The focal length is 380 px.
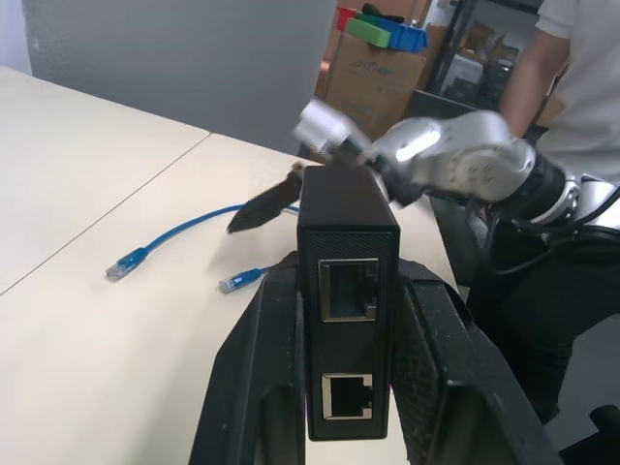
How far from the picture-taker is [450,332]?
0.065m

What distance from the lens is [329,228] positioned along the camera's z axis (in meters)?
0.074

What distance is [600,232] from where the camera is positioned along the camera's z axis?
0.324 meters

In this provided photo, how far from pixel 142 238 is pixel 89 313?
0.319ft

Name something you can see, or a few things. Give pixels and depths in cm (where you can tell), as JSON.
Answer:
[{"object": "person", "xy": [581, 68], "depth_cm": 69.3}, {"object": "box", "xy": [348, 223], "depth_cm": 7.4}, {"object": "blue Ethernet cable", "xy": [133, 259]}]

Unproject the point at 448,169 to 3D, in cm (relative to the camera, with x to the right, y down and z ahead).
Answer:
(11.1, -5.2, 30.6)

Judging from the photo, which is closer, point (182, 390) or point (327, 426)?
point (327, 426)

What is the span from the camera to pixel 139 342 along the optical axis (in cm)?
26.9

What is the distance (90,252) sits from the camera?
12.81 inches

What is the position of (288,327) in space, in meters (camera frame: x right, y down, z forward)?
(-0.004, 0.017, 0.067)

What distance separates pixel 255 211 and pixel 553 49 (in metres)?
0.782

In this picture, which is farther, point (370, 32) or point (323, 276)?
point (370, 32)

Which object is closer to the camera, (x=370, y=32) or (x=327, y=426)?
(x=327, y=426)

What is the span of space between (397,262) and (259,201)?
0.834 feet

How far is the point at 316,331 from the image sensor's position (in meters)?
0.079

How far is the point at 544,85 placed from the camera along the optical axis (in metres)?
0.819

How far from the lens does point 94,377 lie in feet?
0.788

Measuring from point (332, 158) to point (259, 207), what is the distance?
0.074 metres
